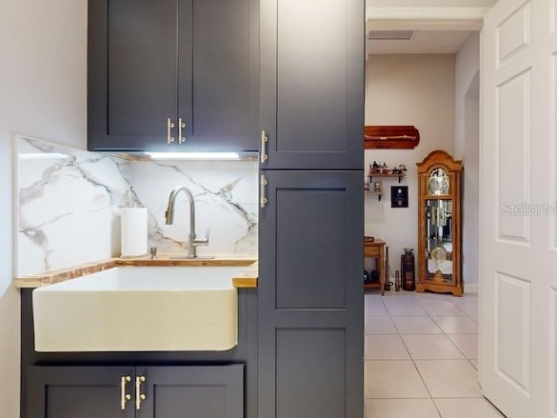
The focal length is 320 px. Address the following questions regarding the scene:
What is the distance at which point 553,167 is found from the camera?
1.55 meters

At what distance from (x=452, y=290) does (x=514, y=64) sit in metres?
3.19

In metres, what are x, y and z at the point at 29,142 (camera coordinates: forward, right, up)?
(1.32, -1.04, 0.28)

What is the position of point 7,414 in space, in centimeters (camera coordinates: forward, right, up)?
(125, -107, -81)

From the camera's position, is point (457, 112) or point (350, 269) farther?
point (457, 112)

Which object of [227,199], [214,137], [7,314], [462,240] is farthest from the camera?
[462,240]

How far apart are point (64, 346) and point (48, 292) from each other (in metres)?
0.22

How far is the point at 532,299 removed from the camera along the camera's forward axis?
5.45ft

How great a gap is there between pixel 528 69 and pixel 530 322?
1.28 m

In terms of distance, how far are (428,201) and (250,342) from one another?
377 centimetres

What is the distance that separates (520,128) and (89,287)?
2.32 metres

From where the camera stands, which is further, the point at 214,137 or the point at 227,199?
the point at 227,199

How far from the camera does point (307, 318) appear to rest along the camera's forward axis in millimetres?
1394

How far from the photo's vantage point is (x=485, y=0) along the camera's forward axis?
1.98m

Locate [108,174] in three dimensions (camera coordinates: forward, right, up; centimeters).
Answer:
(180, -96, 19)

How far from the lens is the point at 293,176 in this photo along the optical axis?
141 centimetres

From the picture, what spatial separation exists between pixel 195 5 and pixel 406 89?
12.3 ft

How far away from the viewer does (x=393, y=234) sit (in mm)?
4630

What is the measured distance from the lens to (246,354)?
138 cm

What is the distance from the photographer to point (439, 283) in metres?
4.33

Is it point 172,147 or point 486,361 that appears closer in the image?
point 172,147

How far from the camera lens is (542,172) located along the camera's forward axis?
1.60m

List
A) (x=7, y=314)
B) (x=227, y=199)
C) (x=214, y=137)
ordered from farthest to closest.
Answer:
1. (x=227, y=199)
2. (x=214, y=137)
3. (x=7, y=314)
